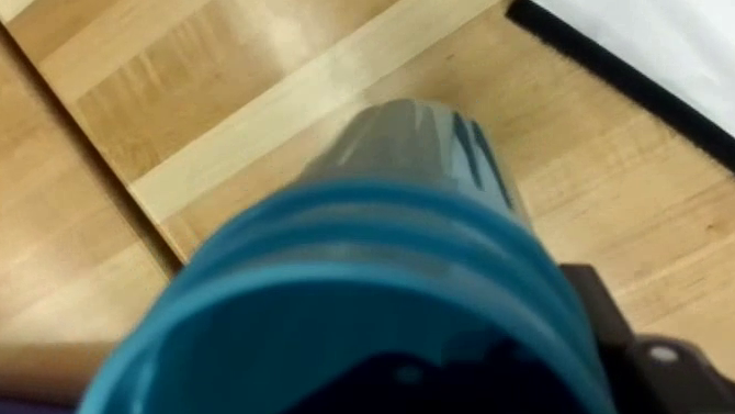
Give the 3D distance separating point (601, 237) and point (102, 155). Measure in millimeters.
276

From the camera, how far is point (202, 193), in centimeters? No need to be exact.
44

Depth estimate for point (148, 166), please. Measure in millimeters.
441

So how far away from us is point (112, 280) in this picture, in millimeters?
466

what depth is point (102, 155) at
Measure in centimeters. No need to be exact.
46

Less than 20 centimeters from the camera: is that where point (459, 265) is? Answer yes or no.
Yes.

